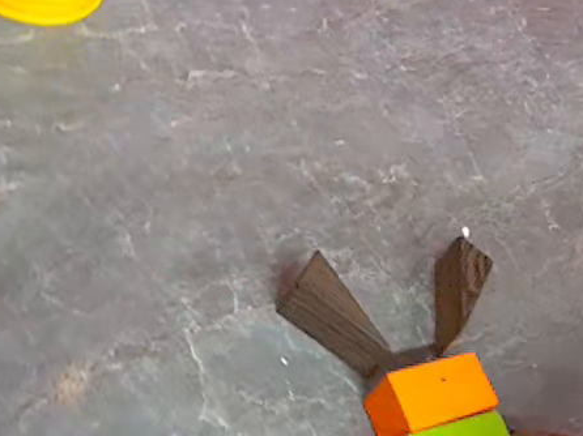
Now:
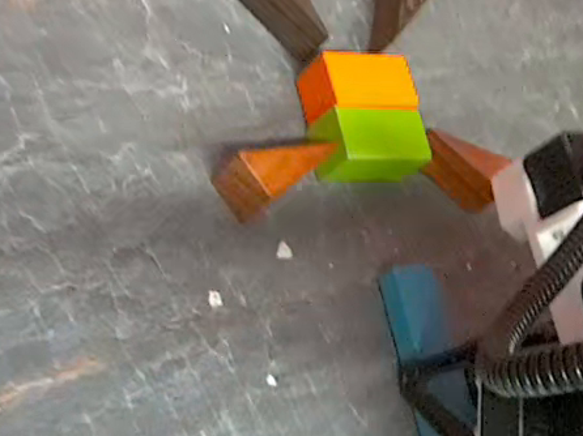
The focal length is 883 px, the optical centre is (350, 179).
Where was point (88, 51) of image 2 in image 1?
[142, 433]
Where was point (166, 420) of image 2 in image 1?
out of view
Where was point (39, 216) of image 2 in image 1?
out of view
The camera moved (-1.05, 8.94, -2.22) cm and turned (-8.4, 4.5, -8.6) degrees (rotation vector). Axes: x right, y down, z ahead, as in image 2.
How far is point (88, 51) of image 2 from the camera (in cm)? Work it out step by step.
Match in image 1: (142, 433)
Lens distortion: small, but non-square pixels can throw off triangulation
Estimated depth ≈ 42.0 cm
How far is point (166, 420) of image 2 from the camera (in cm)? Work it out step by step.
Match in image 1: out of view, so can't triangulate
Estimated depth ≈ 36.9 cm
